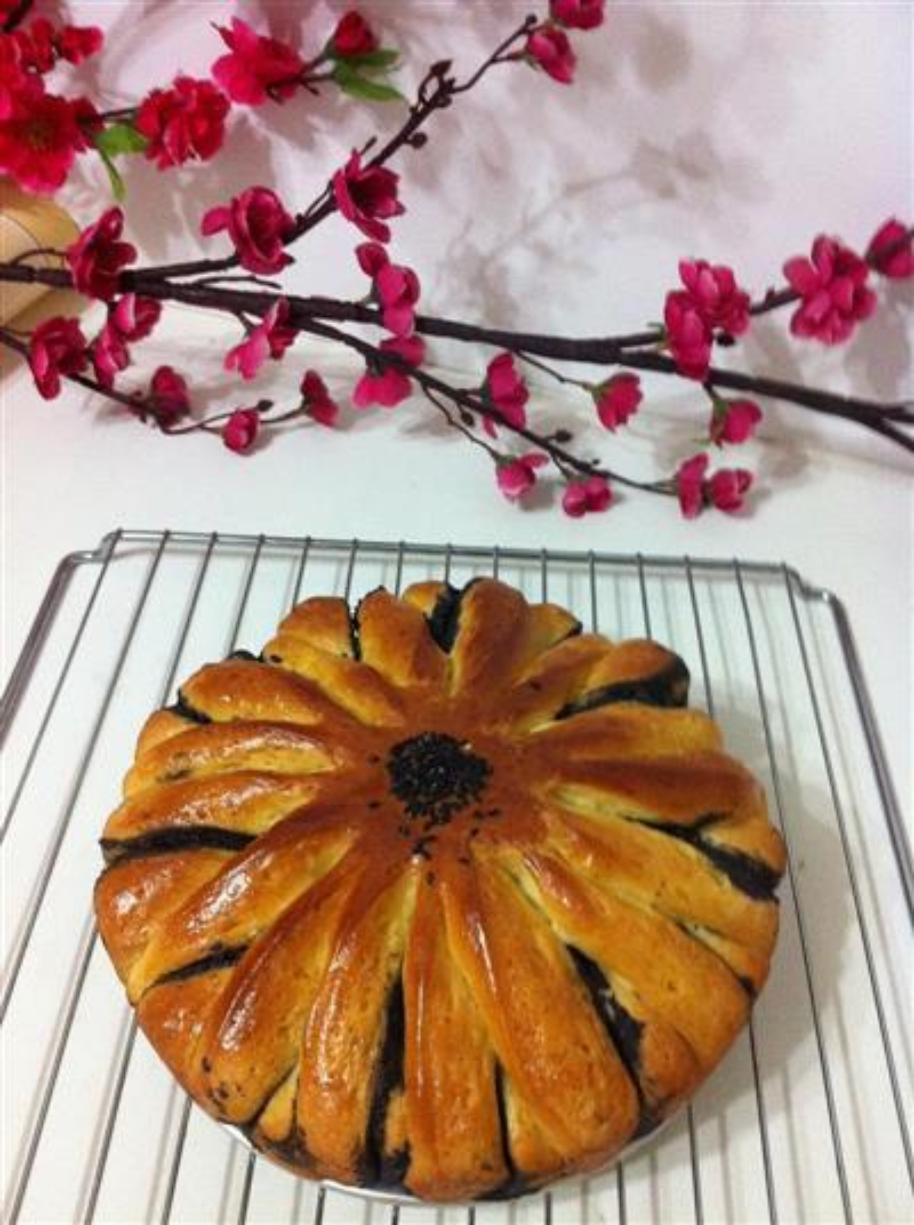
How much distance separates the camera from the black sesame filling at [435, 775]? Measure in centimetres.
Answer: 57.8 centimetres.
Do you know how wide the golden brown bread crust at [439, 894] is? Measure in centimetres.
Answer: About 22.2 centimetres across.
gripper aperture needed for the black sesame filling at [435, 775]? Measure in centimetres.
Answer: Something like 3.4 centimetres.
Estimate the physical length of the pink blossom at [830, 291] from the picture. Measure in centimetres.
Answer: Best guess, 4.7 centimetres.
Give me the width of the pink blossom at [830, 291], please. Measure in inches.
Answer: Around 1.3 inches across.
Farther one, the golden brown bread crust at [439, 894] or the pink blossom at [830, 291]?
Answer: Looks like the pink blossom.
